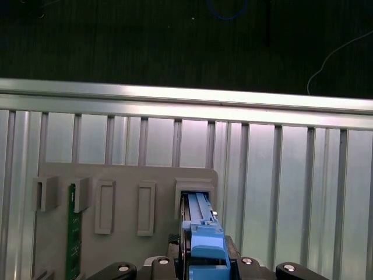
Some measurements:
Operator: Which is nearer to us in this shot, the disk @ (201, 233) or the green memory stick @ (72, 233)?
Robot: the disk
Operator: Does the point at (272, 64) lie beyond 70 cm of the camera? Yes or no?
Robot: yes
